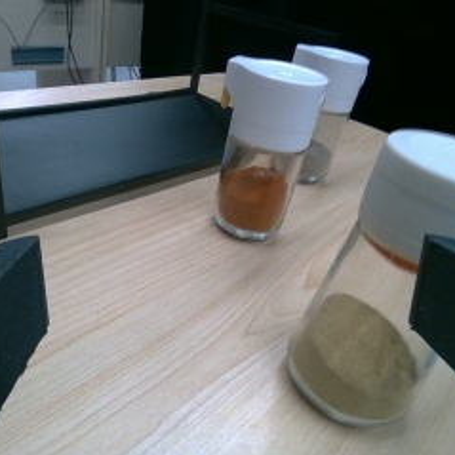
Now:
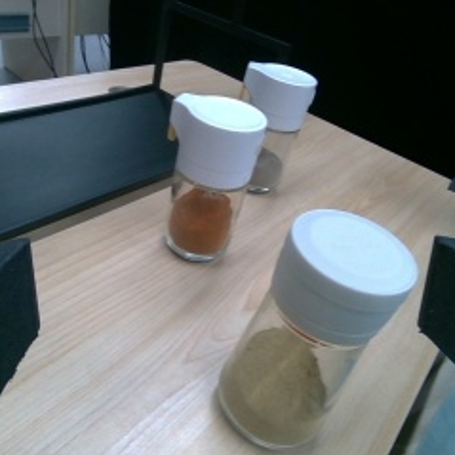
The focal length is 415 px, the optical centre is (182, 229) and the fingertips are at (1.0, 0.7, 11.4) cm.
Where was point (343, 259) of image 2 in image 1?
[454, 164]
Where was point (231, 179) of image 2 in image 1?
[291, 141]
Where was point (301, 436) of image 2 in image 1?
[393, 408]
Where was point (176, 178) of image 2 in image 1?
[228, 147]
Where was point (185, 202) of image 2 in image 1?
[236, 177]
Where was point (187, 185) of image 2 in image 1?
[240, 155]
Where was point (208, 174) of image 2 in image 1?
[267, 134]
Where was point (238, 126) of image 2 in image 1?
[300, 79]
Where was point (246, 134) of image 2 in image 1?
[308, 88]
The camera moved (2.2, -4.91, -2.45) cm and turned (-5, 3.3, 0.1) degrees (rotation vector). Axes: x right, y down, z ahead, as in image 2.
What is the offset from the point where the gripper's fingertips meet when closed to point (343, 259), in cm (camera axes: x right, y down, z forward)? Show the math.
Match in image 1: (454, 164)
Lens distortion: small
With the camera's turn undone = (454, 164) rotated by (5, -3.3, -0.1) degrees = (425, 129)
Disparity in y = 129 - 259 = -130 px
Pixels from centre = 129 - 229 = -100 px
Depth = (focal length * move down - pixels from centre * move ahead) / disparity = (415 * (-4.91) - (-100) * (-2.45)) / (-130) = (-2037.65 - 245) / (-130) = -2282.65 / (-130) = 17.6 cm
Right of the camera = (x - centre x) * depth / focal length = (343 - 182) * 17.6 / 415 = 6.8 cm
Down from the camera = (y - centre y) * depth / focal length = (259 - 229) * 17.6 / 415 = 1.3 cm
Offset = (right, down, depth) - fingertips = (6.8, 1.3, 17.6) - (1.0, 0.7, 11.4) = (5.8, 0.6, 6.2) cm
If I closed now, would that point be between the fingertips? no
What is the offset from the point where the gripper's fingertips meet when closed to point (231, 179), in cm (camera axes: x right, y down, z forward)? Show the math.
Match in image 1: (291, 141)
Lens distortion: small
With the camera's turn undone = (291, 141) rotated by (5, -3.3, -0.1) degrees = (268, 104)
Disparity in y = 104 - 179 = -75 px
Pixels from centre = 104 - 229 = -125 px
Depth = (focal length * move down - pixels from centre * move ahead) / disparity = (415 * (-4.91) - (-125) * (-2.45)) / (-75) = (-2037.65 - 306.25) / (-75) = -2343.9 / (-75) = 31.3 cm
Right of the camera = (x - centre x) * depth / focal length = (231 - 182) * 31.3 / 415 = 3.7 cm
Down from the camera = (y - centre y) * depth / focal length = (179 - 229) * 31.3 / 415 = -3.8 cm
Offset = (right, down, depth) - fingertips = (3.7, -3.8, 31.3) - (1.0, 0.7, 11.4) = (2.7, -4.5, 19.9) cm
If I closed now, would that point be between the fingertips? no
